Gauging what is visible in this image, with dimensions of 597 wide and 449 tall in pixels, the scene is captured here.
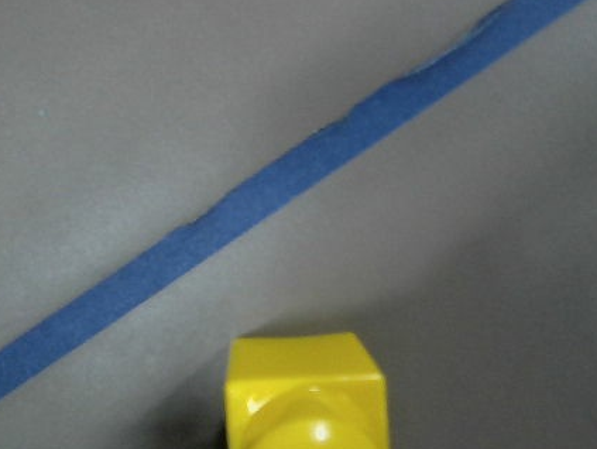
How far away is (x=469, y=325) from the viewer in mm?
164

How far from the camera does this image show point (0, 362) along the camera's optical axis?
0.159 metres

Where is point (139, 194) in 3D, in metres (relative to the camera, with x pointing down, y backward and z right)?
(-0.007, -0.158, -0.039)

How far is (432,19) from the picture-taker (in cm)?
15.9

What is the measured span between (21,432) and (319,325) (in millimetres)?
80

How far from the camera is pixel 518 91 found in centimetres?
16.1

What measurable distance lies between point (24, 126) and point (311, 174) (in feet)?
0.229

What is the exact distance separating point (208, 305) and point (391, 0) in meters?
0.086

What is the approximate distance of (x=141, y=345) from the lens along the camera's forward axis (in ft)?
0.527

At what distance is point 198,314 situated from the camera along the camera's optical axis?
161 millimetres

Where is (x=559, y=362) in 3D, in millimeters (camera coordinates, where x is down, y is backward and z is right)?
(35, -166, 66)

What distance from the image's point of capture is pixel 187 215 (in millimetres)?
159

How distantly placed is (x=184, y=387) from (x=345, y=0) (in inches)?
4.01

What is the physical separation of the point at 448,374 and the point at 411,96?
0.228 feet

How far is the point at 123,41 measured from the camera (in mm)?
156

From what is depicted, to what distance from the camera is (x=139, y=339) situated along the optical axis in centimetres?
16.0

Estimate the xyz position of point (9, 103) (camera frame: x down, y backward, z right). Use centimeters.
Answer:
(-2.9, -15.6, -6.9)

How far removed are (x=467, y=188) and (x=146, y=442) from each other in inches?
4.03
